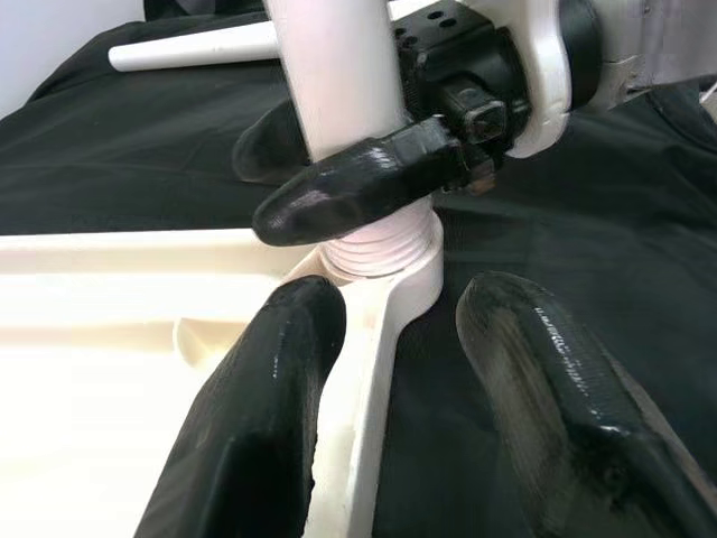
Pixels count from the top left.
**Question:** Hey, which is nearer the camera, the spot at <670, 261> or the spot at <292, 228>?
**Answer:** the spot at <292, 228>

**Question:** Hey, which is nearer the camera, the spot at <463, 16> or the spot at <680, 272>?
**Answer:** the spot at <463, 16>

**Question:** Hey, which is nearer the camera, the spot at <288, 24> or the spot at <527, 121>?
**Answer:** the spot at <288, 24>

**Question:** The spot at <292, 228> to the spot at <288, 24>, how far?
**Answer:** about 6.0 centimeters

**Question:** Let me know the depth of the spot at <568, 352>.
**Answer:** about 6.5 centimeters

